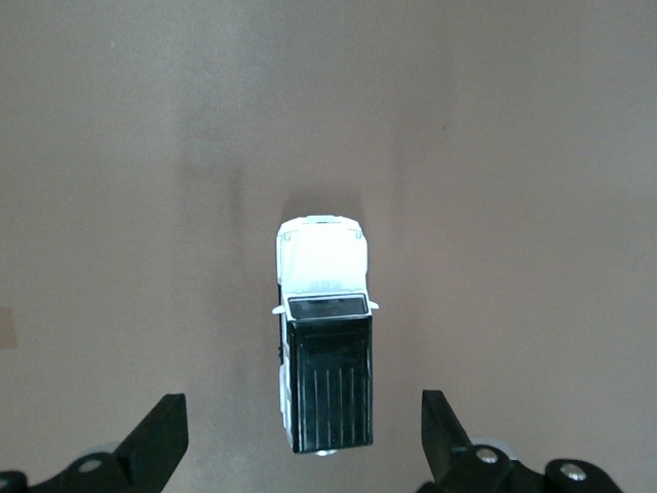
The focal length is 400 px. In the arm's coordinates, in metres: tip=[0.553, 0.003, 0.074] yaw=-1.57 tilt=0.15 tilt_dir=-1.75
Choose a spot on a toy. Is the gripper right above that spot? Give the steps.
Toy: at (322, 344)
Going straight down, the gripper lands at: (301, 370)
Gap right in the image: about 0.011 m
Gap up in the image: about 0.012 m
Image right, in the arm's axes = (cos(yaw), sin(yaw)) = (cos(-1.57), sin(-1.57)) = (0.001, -1.000)
Image up, in the arm's axes = (-sin(yaw), cos(yaw)) = (1.000, 0.001)
Move = gap right * image right + gap up * image up = 0.011 * (0.001, -1.000) + 0.012 * (1.000, 0.001) = (0.012, -0.011) m
Target = tip + move = (0.553, 0.003) + (0.012, -0.011) = (0.565, -0.008) m
Length of the move = sqrt(0.012^2 + (-0.011)^2) = 0.016 m
Lined up (within 0.02 m)? 0.016 < 0.02, so yes
